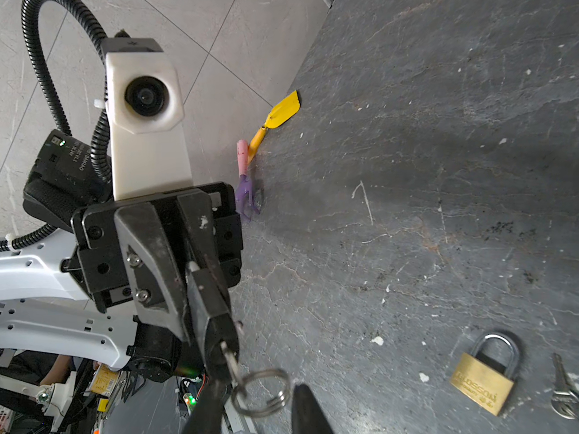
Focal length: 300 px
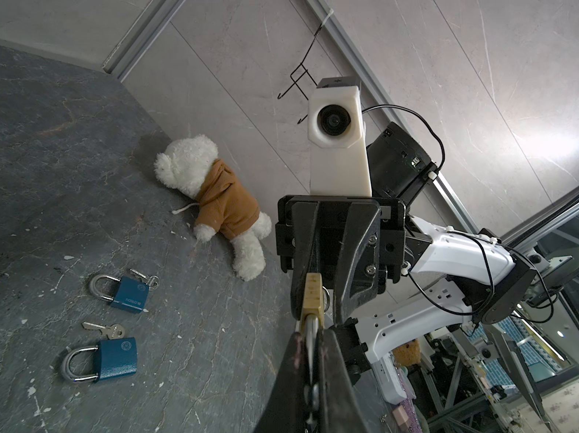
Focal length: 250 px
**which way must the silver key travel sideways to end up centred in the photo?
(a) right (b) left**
(a) right

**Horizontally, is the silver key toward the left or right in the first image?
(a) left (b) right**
(b) right

